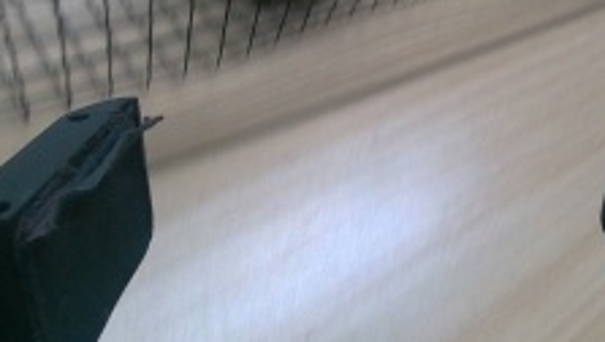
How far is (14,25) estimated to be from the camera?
0.220 metres

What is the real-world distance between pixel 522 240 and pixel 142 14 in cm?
16.8

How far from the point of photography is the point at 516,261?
0.659 feet

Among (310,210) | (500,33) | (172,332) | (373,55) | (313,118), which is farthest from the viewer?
(500,33)

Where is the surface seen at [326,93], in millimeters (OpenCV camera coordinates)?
(10, -30, 230)

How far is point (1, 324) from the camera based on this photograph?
7.2 cm

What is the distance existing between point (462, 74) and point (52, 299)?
0.211 m

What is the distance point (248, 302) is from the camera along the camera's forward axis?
17.7 centimetres

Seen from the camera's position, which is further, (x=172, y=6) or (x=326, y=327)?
(x=172, y=6)

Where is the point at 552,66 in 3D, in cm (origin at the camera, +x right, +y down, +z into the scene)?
(11.7, -4.9, 26.7)

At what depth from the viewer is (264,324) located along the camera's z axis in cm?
17.4

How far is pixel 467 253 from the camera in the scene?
0.199 m

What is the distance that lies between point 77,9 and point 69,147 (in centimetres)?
16.8

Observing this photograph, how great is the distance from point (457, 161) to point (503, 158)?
0.80 inches

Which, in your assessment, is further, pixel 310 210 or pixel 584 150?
pixel 584 150

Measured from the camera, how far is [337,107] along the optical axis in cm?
22.7

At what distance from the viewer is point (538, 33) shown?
0.281 metres

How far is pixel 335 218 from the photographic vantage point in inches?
7.79

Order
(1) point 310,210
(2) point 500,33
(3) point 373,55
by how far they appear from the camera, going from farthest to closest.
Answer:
(2) point 500,33 > (3) point 373,55 > (1) point 310,210

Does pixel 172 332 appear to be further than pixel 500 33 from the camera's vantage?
No

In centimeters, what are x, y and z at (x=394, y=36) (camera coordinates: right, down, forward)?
(4.1, -6.0, 25.7)

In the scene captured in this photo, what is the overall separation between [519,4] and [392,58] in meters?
0.092

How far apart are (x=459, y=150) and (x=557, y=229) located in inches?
1.81
